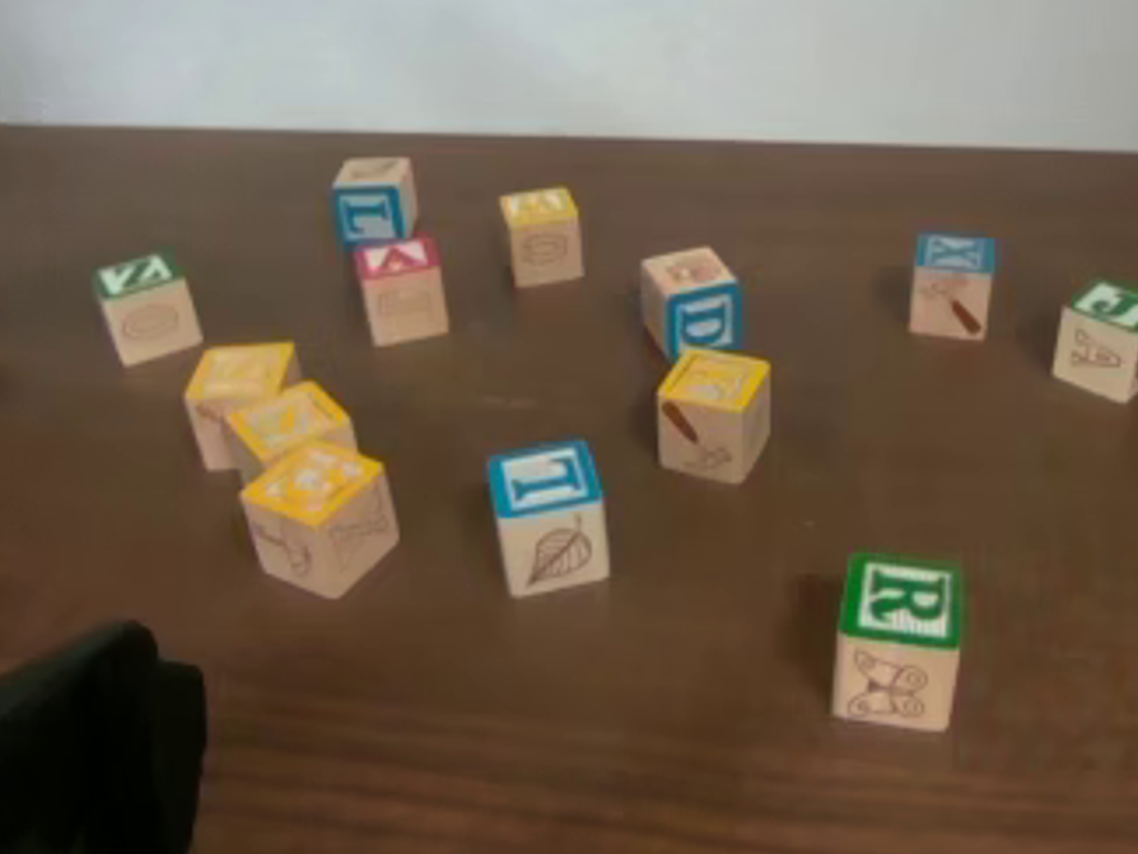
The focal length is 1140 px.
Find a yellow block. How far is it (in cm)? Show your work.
Pixel: (716, 379)
Edge pixels: (669, 373), (763, 387)
Apparent size = sqrt((763 - 669)^2 + (387 - 373)^2) = 95 px
Physical size ≈ 3.2 cm
Depth = focal length * physical size / apparent size = 1140 * 3.2 / 95 = 38.4 cm
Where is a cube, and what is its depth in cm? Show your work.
Pixel: (544, 484)
Edge pixels: (538, 449), (563, 587)
Apparent size = sqrt((563 - 538)^2 + (587 - 449)^2) = 140 px
Physical size ≈ 4.2 cm
Depth = focal length * physical size / apparent size = 1140 * 4.2 / 140 = 34.2 cm
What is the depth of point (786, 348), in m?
0.458
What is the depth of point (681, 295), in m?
0.437
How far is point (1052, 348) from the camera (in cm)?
45.8
